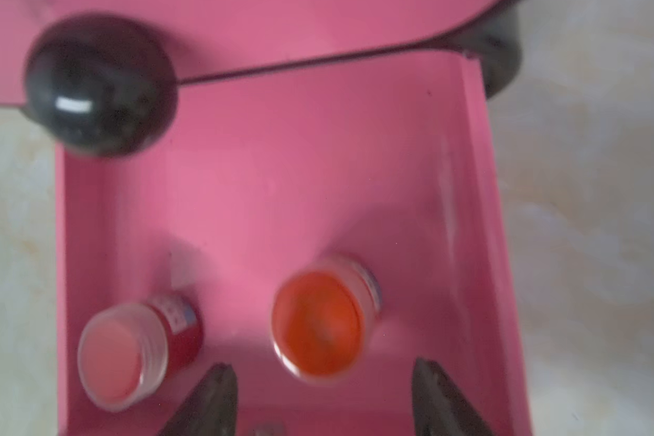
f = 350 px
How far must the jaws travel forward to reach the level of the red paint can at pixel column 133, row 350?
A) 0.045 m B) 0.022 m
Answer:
B) 0.022 m
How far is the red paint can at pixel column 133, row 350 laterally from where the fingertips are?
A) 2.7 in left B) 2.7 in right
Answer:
A) 2.7 in left
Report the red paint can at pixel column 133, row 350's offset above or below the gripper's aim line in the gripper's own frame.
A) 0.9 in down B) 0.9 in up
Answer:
A) 0.9 in down
